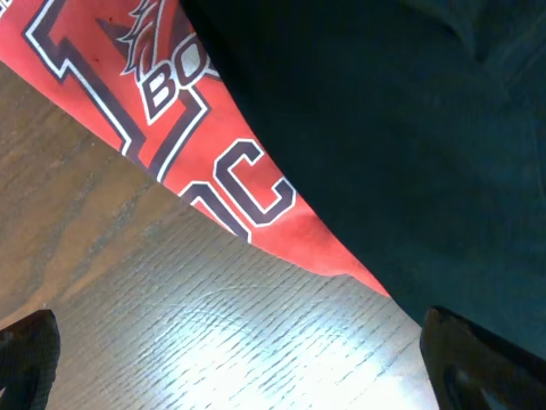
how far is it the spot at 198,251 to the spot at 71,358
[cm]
About 10.3 cm
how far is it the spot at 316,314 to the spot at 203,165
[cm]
About 11.3 cm
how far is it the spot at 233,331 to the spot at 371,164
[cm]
About 12.7 cm
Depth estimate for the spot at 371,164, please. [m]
About 0.209 m
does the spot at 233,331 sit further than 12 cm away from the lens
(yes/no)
Yes
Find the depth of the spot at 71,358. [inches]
About 8.4 in
